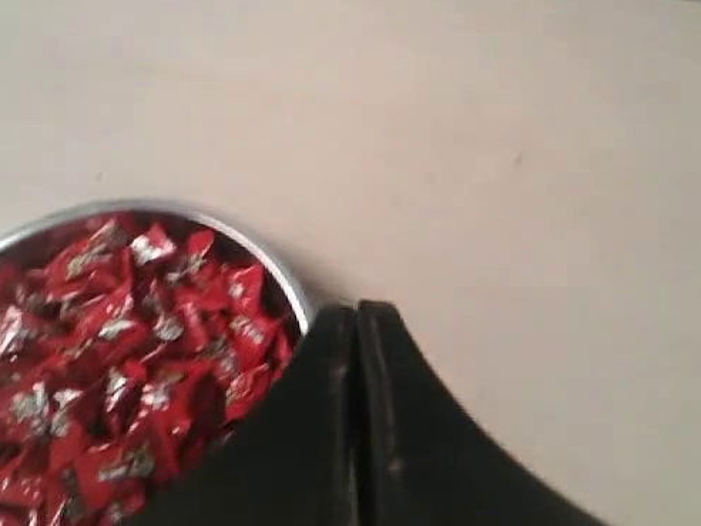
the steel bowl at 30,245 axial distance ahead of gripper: 26.3cm.
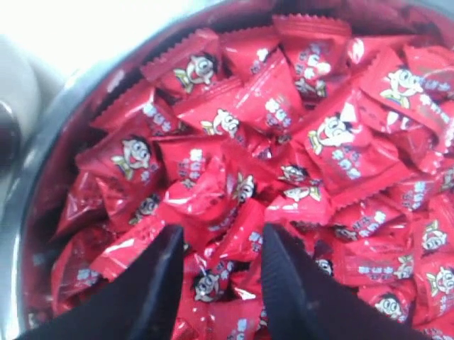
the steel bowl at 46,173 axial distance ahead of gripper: 1.1cm.
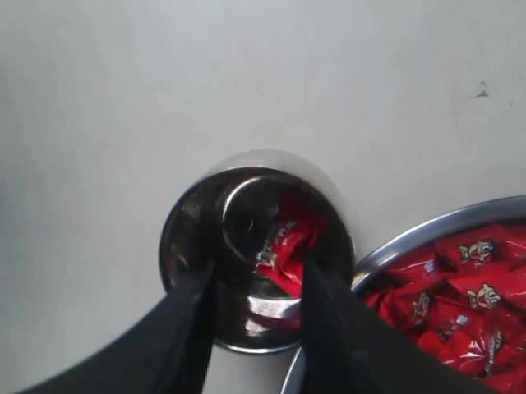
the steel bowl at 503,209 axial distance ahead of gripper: 5.1cm.
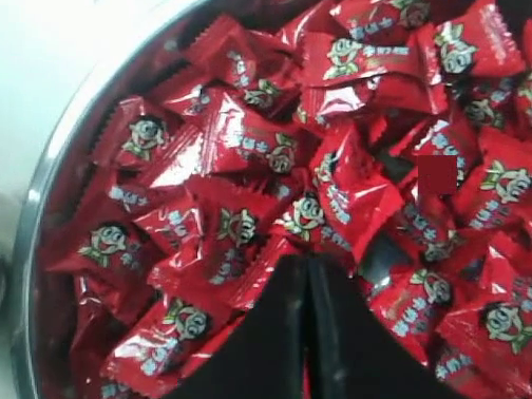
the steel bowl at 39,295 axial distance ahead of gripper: 5.3cm.
